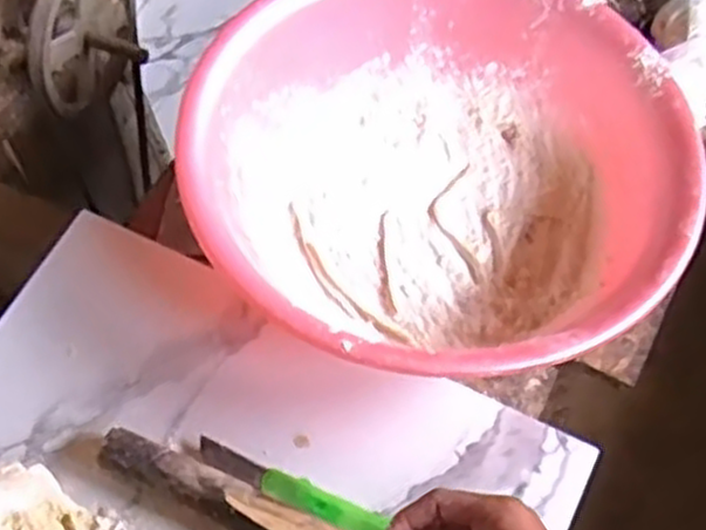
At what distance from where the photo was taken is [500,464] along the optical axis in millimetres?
681

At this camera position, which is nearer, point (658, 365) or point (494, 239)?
point (494, 239)

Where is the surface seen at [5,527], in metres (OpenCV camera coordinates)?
(-0.242, 0.182, 0.590)

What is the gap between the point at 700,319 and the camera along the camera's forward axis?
1.814m

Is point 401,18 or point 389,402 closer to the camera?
point 389,402

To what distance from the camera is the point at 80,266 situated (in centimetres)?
74.8

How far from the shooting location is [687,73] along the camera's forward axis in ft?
2.858

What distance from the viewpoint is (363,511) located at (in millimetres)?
645

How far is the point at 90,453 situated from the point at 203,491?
0.356ft

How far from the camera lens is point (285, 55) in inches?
31.35

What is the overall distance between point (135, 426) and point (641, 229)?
1.460 ft

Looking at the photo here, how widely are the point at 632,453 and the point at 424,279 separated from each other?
120.7 centimetres

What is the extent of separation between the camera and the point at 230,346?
72.3 cm

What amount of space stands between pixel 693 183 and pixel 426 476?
0.317 meters

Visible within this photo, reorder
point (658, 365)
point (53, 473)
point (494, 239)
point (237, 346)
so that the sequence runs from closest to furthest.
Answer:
point (53, 473)
point (237, 346)
point (494, 239)
point (658, 365)

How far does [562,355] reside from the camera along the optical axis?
2.021 ft

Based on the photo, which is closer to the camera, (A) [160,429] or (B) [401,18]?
(A) [160,429]

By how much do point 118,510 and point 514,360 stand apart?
1.054 ft

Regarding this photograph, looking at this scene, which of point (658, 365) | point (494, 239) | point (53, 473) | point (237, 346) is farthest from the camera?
point (658, 365)

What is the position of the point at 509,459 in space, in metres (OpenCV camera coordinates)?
(0.127, 0.156, 0.685)

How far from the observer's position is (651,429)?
70.44 inches

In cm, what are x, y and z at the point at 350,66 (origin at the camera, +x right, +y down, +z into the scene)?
(-0.2, -18.7, 86.0)

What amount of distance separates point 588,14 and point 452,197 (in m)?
0.195
